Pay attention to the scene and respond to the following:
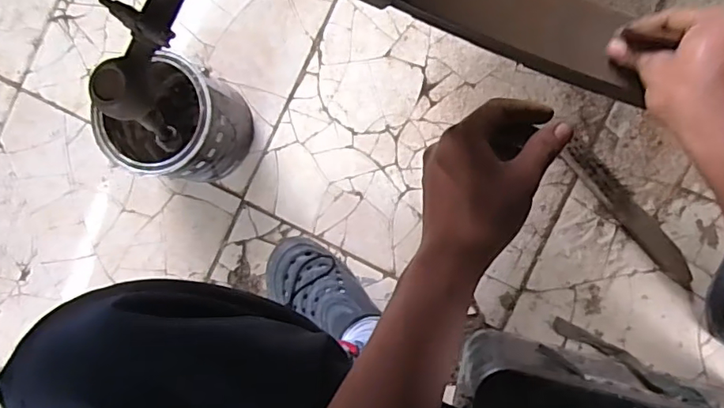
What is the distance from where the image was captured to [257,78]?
0.77 m

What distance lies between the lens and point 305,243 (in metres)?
0.73

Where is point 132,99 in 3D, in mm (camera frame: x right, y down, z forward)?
(-160, -73, 373)

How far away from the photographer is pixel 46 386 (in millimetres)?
277

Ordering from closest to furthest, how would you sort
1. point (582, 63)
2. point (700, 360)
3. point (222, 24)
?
point (582, 63) → point (700, 360) → point (222, 24)

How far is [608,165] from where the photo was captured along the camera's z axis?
70.2cm

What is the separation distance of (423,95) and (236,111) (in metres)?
0.26

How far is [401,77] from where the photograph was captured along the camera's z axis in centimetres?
74.6

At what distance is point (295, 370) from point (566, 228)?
0.50 meters

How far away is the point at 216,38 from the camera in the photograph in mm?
773

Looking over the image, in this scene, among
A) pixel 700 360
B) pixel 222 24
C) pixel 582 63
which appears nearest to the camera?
pixel 582 63

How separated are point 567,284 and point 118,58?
0.59 metres

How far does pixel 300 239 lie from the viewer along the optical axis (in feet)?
2.41

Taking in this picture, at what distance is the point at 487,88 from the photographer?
733mm

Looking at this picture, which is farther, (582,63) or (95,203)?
(95,203)

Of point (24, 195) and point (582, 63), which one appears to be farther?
point (24, 195)

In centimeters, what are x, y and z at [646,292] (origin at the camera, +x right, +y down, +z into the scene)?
(36.5, 11.4, 68.5)

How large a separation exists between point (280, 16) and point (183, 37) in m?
0.14

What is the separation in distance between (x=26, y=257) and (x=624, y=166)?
2.847 ft

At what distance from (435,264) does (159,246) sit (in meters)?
0.58

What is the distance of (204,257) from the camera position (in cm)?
77.7

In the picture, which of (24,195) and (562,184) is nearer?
(562,184)

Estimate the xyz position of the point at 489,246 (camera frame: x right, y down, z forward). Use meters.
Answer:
(0.080, 0.027, 0.337)
